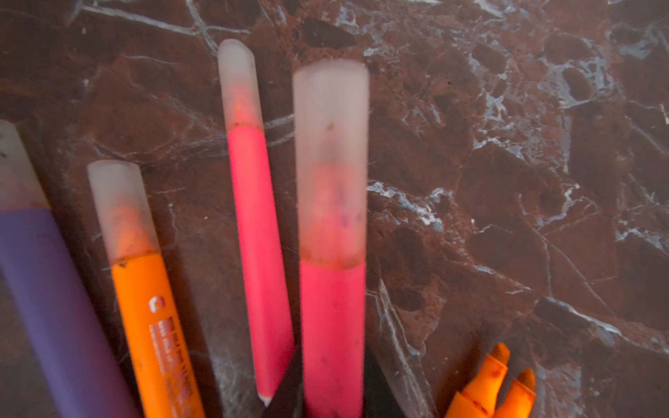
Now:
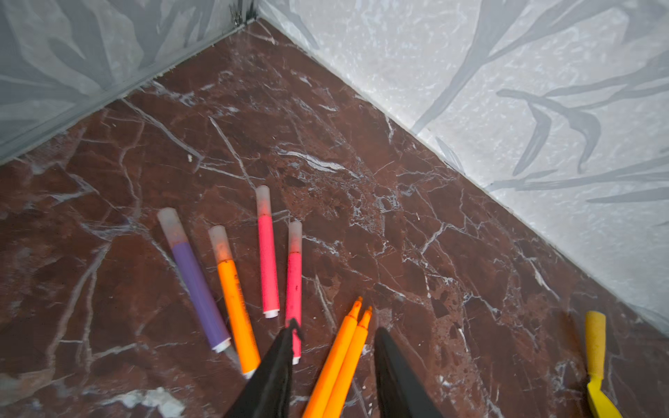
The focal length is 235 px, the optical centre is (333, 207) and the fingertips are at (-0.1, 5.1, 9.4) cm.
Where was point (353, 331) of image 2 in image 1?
out of view
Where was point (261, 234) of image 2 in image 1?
[236, 177]
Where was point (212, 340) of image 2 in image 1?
out of view
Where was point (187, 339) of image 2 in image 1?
out of view
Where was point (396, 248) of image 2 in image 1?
[600, 205]
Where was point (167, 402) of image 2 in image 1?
out of view
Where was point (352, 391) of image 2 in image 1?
out of view
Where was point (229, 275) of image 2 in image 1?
[140, 300]
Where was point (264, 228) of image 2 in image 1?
[240, 162]
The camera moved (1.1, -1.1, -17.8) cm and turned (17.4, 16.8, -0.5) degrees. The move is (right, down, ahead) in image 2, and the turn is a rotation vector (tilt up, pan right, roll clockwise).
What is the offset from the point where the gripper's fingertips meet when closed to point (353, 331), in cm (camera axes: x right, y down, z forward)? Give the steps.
Same point in image 1: out of view, so can't triangulate
Depth by eye ≈ 24.8 cm
Right of the camera ≈ 2.1 cm
Down from the camera ≈ 12.2 cm
Offset = (right, down, depth) − fingertips = (2.1, 12.2, 24.8) − (-0.1, 5.1, 9.4) = (2.2, 7.1, 15.4) cm
Between the fingers? no
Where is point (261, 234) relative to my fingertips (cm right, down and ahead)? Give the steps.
Same point in image 1: (236, 177)
Lens distortion: small
Without the rotation = (236, 177) rotated by (-17.4, -16.8, 0.5) degrees = (140, 249)
Parallax in x = 140 − 261 = -121 px
Pixels from centre = 140 − 333 = -193 px
Depth = (focal length × move right − pixels from centre × move ahead) / parallax = (235 × 1.1 − (-193) × (-17.8)) / (-121) = (258.5 − 3435.4) / (-121) = -3176.9 / (-121) = 26.3 cm
Right of the camera ≈ -8.0 cm
Down from the camera ≈ 2.8 cm
Offset = (right, down, depth) − fingertips = (-8.0, 2.8, 26.3) − (-0.1, 5.1, 9.4) = (-7.9, -2.3, 16.9) cm
Between the fingers? no
